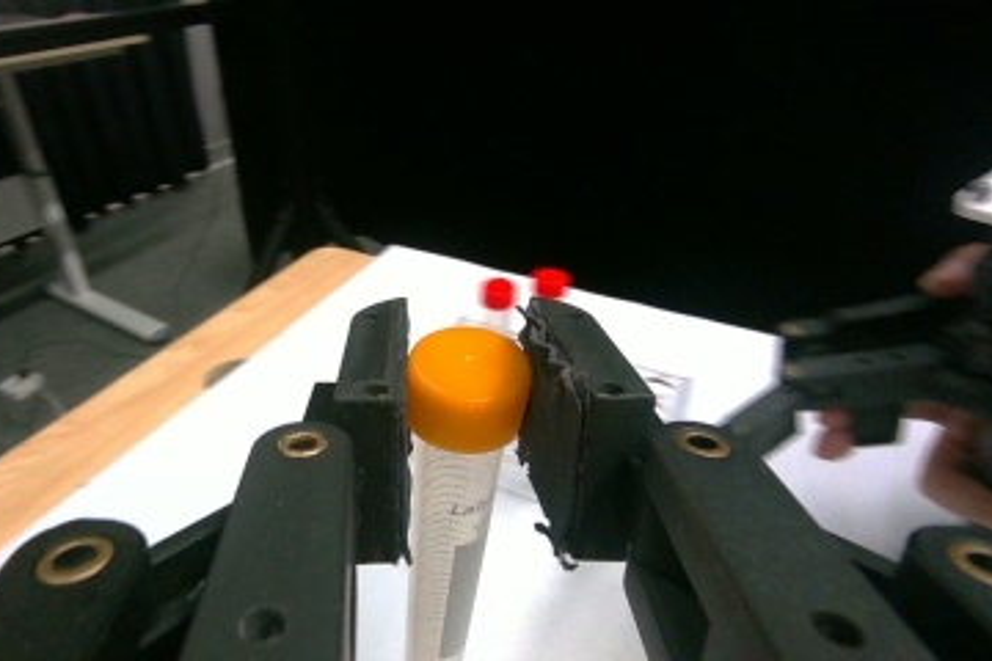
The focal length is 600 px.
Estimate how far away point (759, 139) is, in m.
0.850
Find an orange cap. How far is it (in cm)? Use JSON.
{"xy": [469, 375], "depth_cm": 8.9}
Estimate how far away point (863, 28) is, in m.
0.726
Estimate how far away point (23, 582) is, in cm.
5.3
